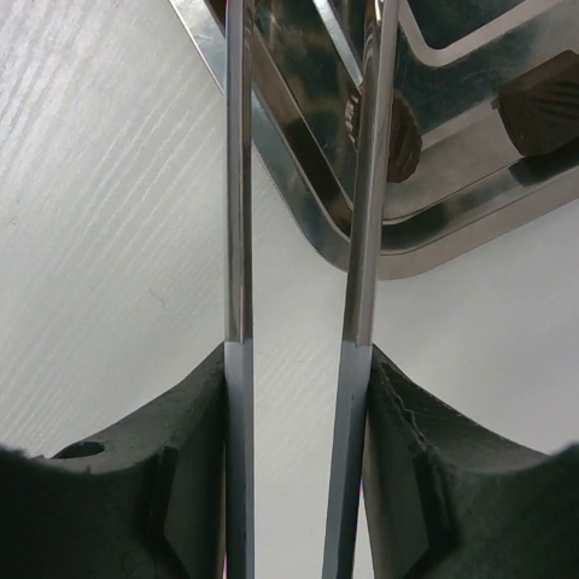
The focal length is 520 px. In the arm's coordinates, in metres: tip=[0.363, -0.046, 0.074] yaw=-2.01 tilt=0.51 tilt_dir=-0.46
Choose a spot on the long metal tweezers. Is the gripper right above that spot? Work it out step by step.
Long metal tweezers: at (349, 434)
Spot straight below the gripper: (296, 271)
Offset right in the picture ≈ 0.012 m
Offset up in the picture ≈ -0.001 m
Picture right, in the arm's axes = (cos(yaw), sin(yaw)) = (cos(-2.01), sin(-2.01)) = (-0.425, -0.905)
Picture up, in the arm's axes = (-sin(yaw), cos(yaw)) = (0.905, -0.425)
Move = offset right × picture right + offset up × picture up = 0.012 × (-0.425, -0.905) + (-0.001) × (0.905, -0.425) = (-0.006, -0.010) m
Goal = tip + move = (0.363, -0.046) + (-0.006, -0.010) = (0.357, -0.056) m
Length of the move = √((-0.006)² + (-0.010)²) = 0.012 m
Lined up (within 0.02 m)? 0.012 < 0.02, so yes
